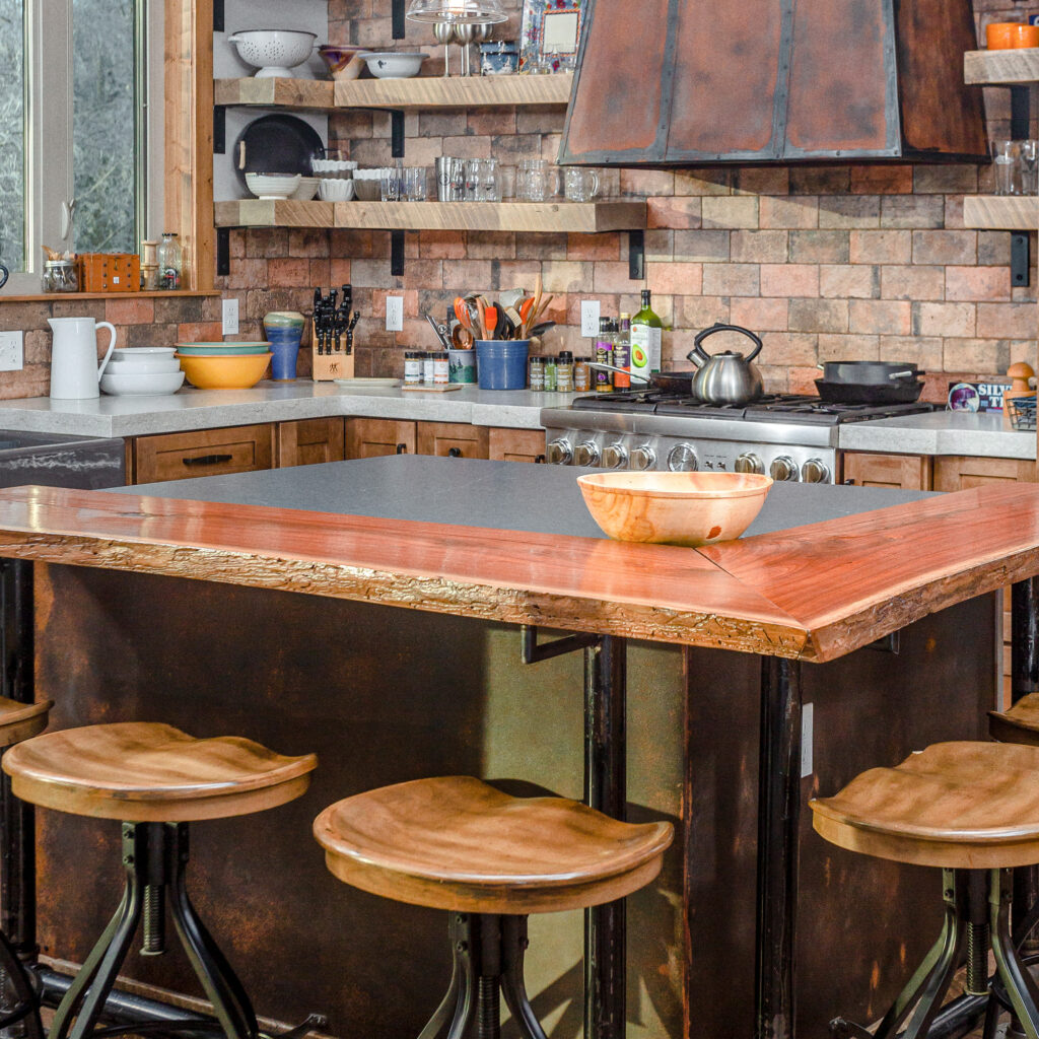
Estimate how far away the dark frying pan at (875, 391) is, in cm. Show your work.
Endpoints: (818, 392), (921, 393)
Physical size: about 31.2 cm
Size in pixels = sqrt((921 - 818)^2 + (393 - 392)^2) = 103 px
Focal length: about 1550 px
Distance = focal length * physical size / size in pixels = 1550 * 31.2 / 103 = 469.5 cm
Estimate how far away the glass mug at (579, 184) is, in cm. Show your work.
Endpoints: (563, 184), (599, 184)
Physical size: about 12.7 cm
Size in pixels = 599 - 563 = 36 px
Distance = focal length * physical size / size in pixels = 1550 * 12.7 / 36 = 546.8 cm
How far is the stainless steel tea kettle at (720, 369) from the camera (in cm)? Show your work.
Endpoints: (724, 323), (724, 405)
Physical size: about 25.1 cm
Size in pixels = 405 - 323 = 82 px
Distance = focal length * physical size / size in pixels = 1550 * 25.1 / 82 = 474.5 cm
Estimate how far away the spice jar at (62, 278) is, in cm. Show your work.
Endpoints: (42, 276), (78, 276)
Physical size: about 11.9 cm
Size in pixels = 78 - 42 = 36 px
Distance = focal length * physical size / size in pixels = 1550 * 11.9 / 36 = 512.4 cm
